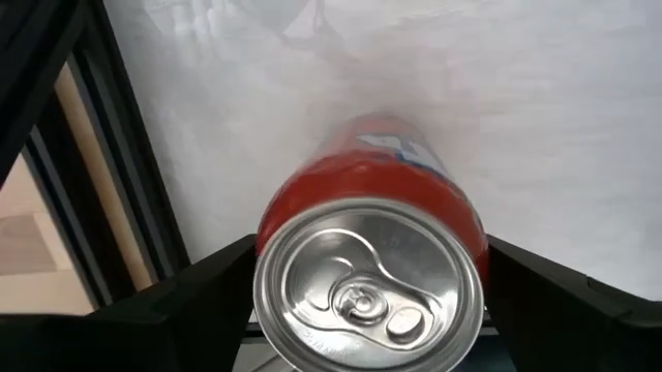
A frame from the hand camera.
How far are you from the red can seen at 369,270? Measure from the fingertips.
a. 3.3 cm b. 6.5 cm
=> a. 3.3 cm
